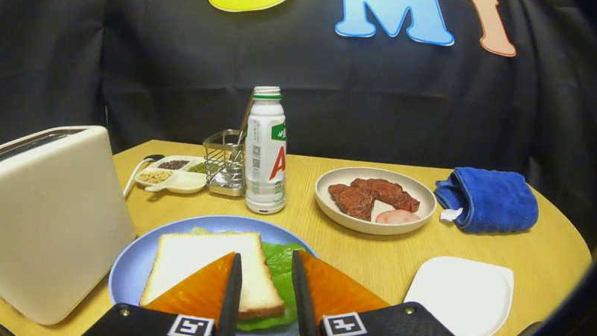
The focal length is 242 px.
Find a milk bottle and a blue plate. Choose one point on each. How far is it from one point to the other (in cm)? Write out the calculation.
Milk bottle: pixel (266, 149), depth: about 33.0 cm
Blue plate: pixel (130, 275), depth: about 18.5 cm
Gap across the image: about 20.4 cm
Depth gap = 33.0 - 18.5 = 14.5 cm
Straight-line distance = sqrt(gap across the image^2 + depth gap^2) = sqrt(20.4^2 + 14.5^2) = 25.0 cm
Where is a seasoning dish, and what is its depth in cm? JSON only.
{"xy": [172, 173], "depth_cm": 45.6}
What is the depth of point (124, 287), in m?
0.161
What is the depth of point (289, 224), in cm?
34.1
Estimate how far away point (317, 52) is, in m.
0.595
